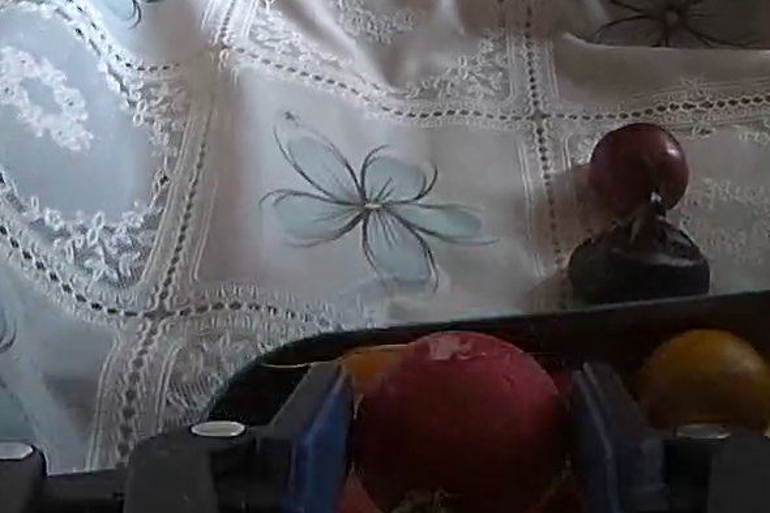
If the red fruit at pixel (x=456, y=441) and the dark round fruit at pixel (x=637, y=165) were packed into a tray keeping their left-to-right order from the photo, which end would the red fruit at pixel (x=456, y=441) go in, right or left?
left
Would a student be correct in claiming the camera is closer to the red fruit at pixel (x=456, y=441) than to the dark round fruit at pixel (x=637, y=165)?
yes
With +z pointing forward from the camera, does the red fruit at pixel (x=456, y=441) have the lesser z coordinate compared with the orange fruit at pixel (x=694, y=377)?
yes
Suppose the orange fruit at pixel (x=694, y=377) is dragged straight away from the red fruit at pixel (x=456, y=441). Which way does it move in the camera's view, left or right?
right
Suppose a haze effect is added that grows stronger toward the top of the picture; which of the orange fruit at pixel (x=694, y=377) or the dark round fruit at pixel (x=637, y=165) looks hazier?
the dark round fruit
If a hand at the photo's centre retreats from the orange fruit at pixel (x=694, y=377), does it go right or left?
left
